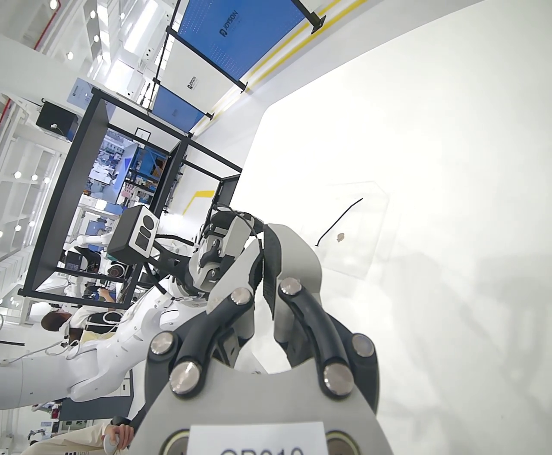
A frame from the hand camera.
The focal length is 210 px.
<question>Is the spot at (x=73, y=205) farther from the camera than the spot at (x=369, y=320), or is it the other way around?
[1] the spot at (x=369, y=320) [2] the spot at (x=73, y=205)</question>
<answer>2</answer>
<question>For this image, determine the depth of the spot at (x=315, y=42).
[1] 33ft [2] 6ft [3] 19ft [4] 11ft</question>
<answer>2</answer>
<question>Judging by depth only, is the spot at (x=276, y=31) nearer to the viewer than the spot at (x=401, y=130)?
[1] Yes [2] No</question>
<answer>2</answer>
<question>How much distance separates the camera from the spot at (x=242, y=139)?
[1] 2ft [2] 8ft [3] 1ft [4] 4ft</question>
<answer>2</answer>
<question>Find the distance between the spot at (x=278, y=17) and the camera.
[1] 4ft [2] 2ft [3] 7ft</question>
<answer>3</answer>
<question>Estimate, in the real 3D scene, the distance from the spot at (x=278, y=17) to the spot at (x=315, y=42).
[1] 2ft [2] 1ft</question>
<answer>1</answer>
